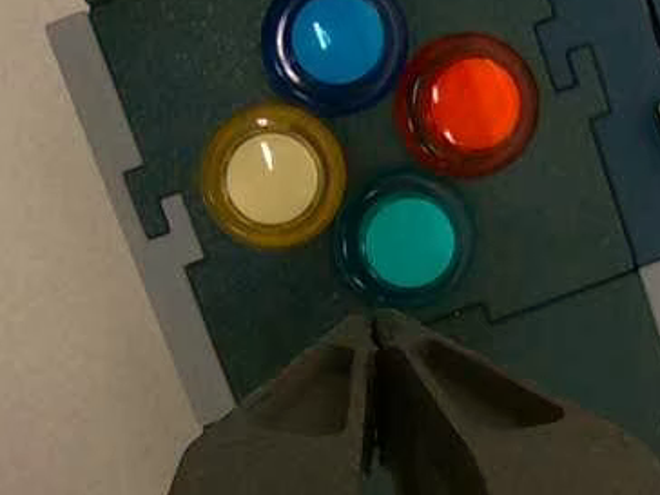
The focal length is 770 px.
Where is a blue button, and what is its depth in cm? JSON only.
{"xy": [338, 38], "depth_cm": 16.6}
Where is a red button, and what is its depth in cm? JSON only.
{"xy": [470, 104], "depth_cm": 16.8}
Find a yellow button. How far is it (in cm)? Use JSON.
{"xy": [272, 176], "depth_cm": 16.9}
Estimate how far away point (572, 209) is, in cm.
18.0
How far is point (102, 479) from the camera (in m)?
0.271
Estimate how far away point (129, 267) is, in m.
0.265
